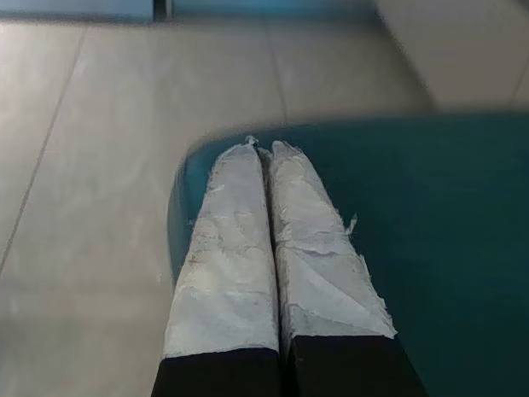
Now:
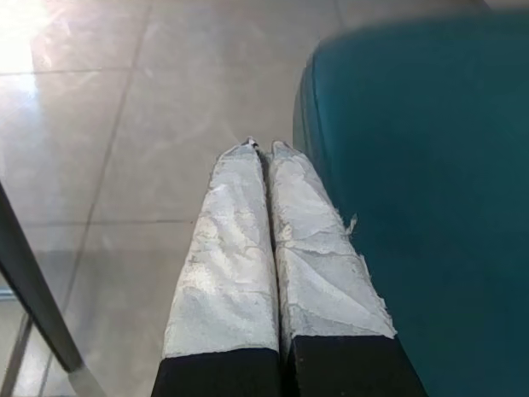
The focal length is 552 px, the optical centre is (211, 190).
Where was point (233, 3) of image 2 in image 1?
[169, 45]
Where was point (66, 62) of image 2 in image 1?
out of view
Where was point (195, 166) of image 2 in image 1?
[119, 223]
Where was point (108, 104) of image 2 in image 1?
[29, 146]
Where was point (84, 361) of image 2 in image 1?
out of view
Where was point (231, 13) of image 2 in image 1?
[167, 55]
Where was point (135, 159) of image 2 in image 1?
[53, 211]
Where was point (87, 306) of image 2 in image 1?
out of view
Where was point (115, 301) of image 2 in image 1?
[19, 381]
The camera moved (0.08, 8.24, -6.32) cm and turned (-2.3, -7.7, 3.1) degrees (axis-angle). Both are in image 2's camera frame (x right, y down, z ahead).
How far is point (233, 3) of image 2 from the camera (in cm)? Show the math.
Same point in image 1: (169, 45)
Lens distortion: small
Without the rotation = (169, 45) rotated by (2.3, 7.7, -3.1) degrees = (235, 22)
Parallax in y = 22 - 3 = 19 px
Pixels from centre = 22 - 190 = -168 px
Depth = (focal length * move down - pixels from centre * move ahead) / parallax = (552 * 8.24 - (-168) * (-6.32)) / 19 = (4548.48 - 1061.76) / 19 = 3486.72 / 19 = 183.5 cm
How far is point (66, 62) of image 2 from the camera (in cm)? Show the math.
Same point in image 1: out of view, so can't triangulate
Estimated depth ~ 162.0 cm
